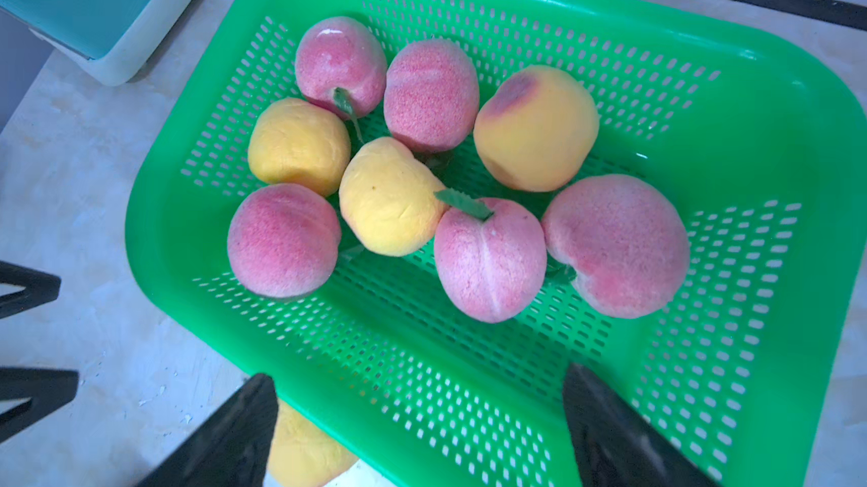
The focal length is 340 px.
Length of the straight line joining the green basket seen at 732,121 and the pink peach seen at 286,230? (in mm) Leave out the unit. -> 275
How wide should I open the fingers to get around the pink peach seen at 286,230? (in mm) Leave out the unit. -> 68
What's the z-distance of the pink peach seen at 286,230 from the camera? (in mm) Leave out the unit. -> 212
